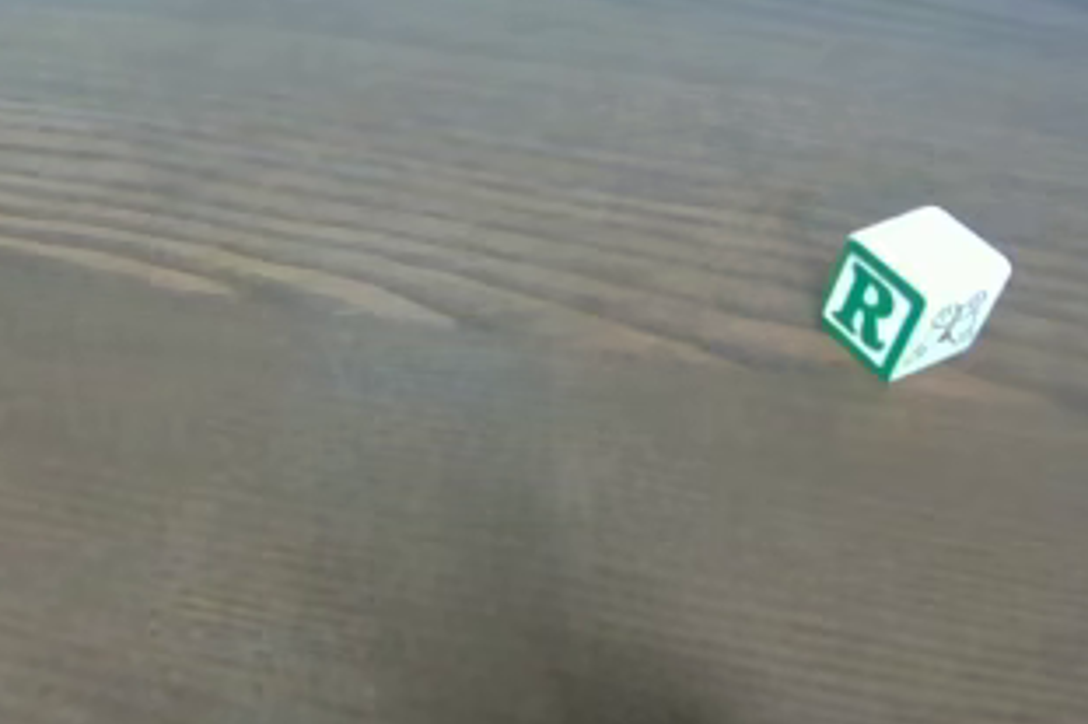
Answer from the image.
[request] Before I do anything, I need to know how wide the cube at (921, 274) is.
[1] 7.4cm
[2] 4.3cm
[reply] [2]
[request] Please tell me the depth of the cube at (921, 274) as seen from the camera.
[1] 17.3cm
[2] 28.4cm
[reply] [2]
